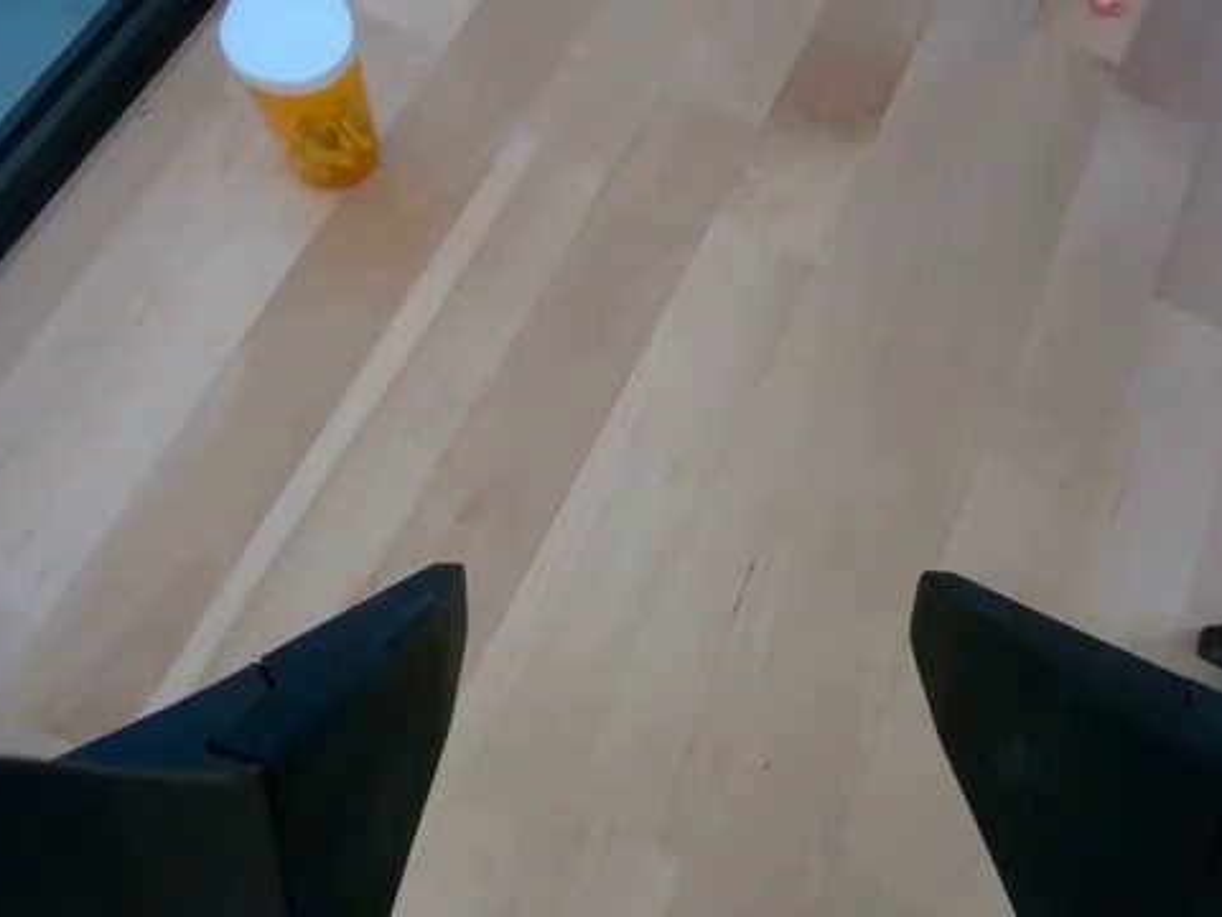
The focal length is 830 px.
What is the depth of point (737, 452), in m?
0.323
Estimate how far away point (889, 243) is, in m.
0.356
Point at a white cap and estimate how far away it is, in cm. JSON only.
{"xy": [273, 36], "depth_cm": 28.4}
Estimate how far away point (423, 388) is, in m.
0.321
